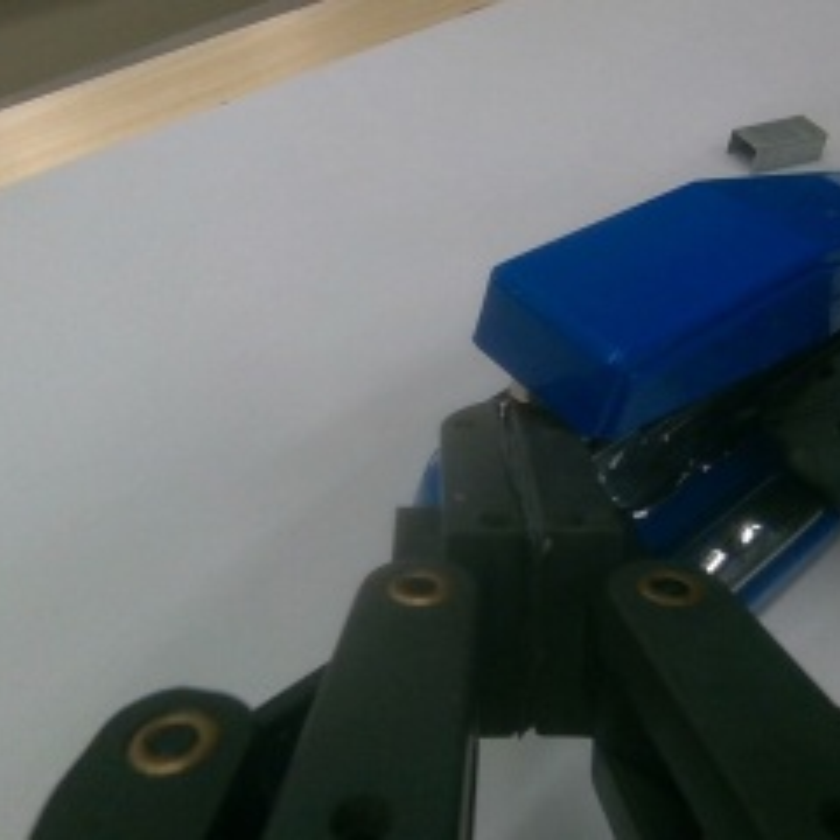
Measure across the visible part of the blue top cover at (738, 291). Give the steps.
True size ≈ 2.8 cm
Edges: (689, 185), (771, 363)
Apparent size = sqrt((771 - 689)^2 + (363 - 185)^2) = 196 px
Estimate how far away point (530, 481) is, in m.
0.074
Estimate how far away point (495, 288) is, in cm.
9.3
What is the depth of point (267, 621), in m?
0.131
